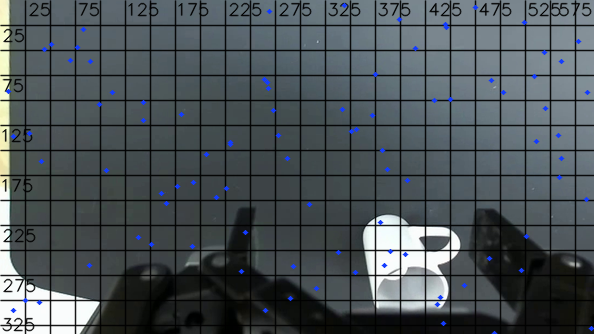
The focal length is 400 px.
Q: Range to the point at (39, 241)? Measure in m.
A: 0.589 m
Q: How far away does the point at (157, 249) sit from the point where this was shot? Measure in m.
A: 0.592 m
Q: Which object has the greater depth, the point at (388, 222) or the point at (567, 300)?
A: the point at (388, 222)
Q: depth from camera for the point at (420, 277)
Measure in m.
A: 0.519 m
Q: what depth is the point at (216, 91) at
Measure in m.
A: 0.500 m
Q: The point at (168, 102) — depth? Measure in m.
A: 0.506 m
